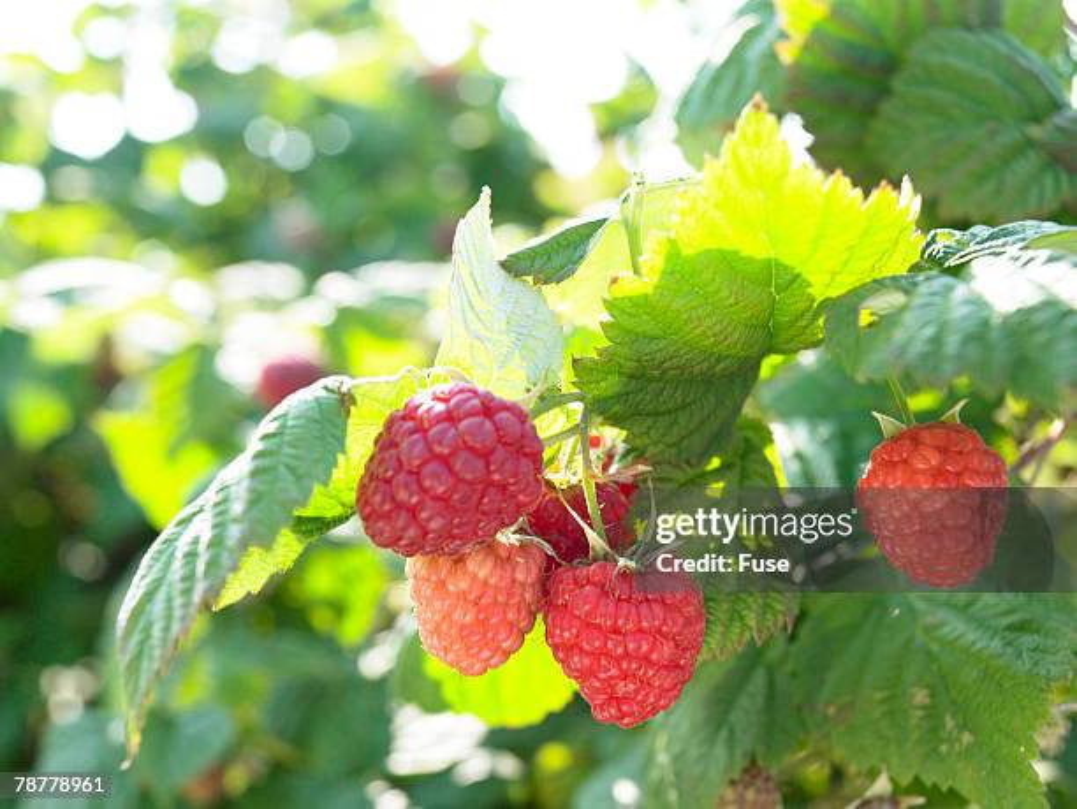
1. Measure the width of the raspberry seen at (449, 472) from the image. Use mm.
~23 millimeters
2. How long is the cluster of raspberries seen at (507, 577) at its longest point in mm?
~47 millimeters
3. What's the camera's distance to the raspberry plant stem seen at (590, 481) in mm?
~237 millimeters
